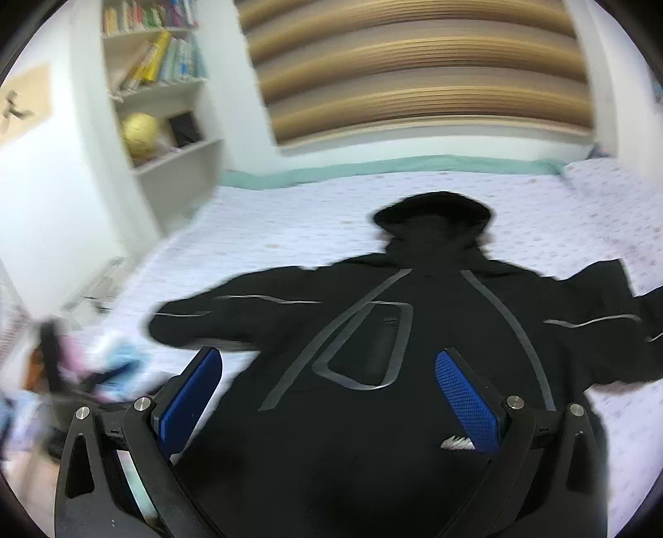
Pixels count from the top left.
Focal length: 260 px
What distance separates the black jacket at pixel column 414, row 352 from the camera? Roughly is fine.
33 cm.
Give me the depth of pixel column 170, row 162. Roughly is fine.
98 cm.
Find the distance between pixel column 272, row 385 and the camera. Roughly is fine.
33 cm.
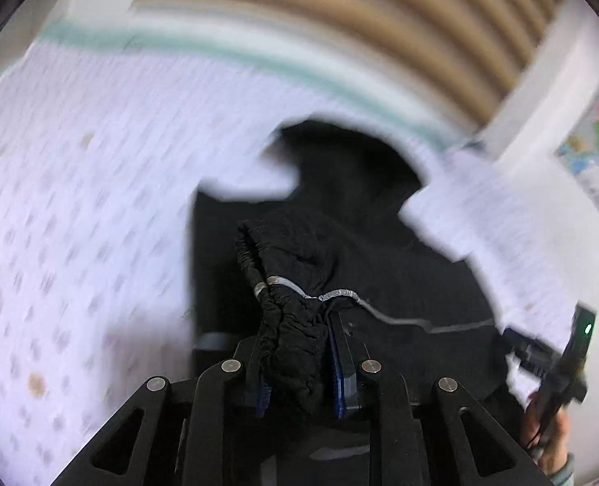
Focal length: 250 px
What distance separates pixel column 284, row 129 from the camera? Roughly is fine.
34 cm.
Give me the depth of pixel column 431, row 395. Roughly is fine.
6 cm.
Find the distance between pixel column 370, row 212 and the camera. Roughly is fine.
32 cm.
